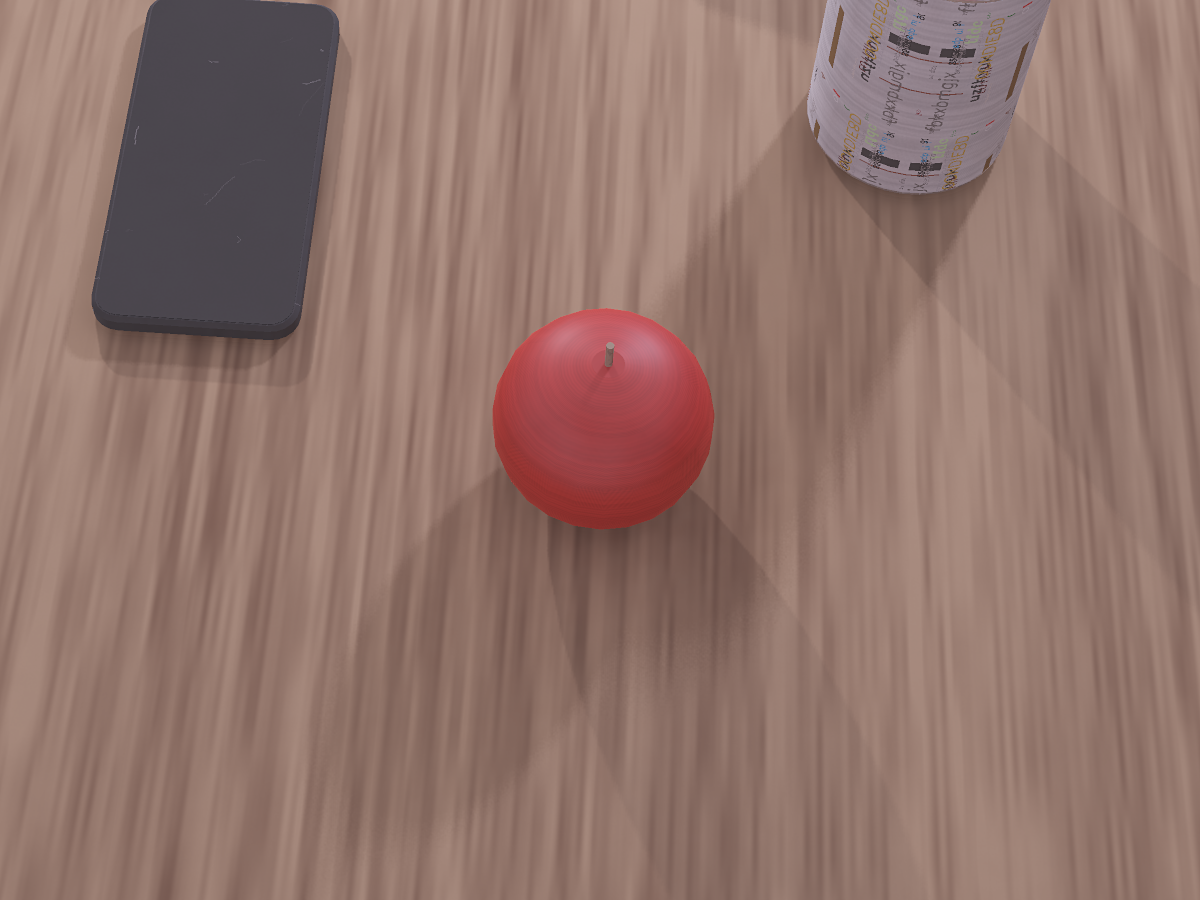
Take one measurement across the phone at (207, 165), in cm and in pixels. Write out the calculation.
Actual size ≈ 7.2 cm
Edge pixels: (119, 153), (319, 181)
Size in the image = √((319 - 119)² + (181 - 153)²) = 202 px
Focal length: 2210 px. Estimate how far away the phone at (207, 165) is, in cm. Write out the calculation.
Distance from the camera = focal length × actual size / size in the image = 2210 × 7.2 / 202 = 78.8 cm
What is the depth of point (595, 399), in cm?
67.5
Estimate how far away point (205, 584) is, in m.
0.71
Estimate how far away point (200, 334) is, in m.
0.75
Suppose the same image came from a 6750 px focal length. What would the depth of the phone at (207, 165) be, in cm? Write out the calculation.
Distance from the camera = focal length × actual size / size in the image = 6750 × 7.2 / 202 = 240.6 cm
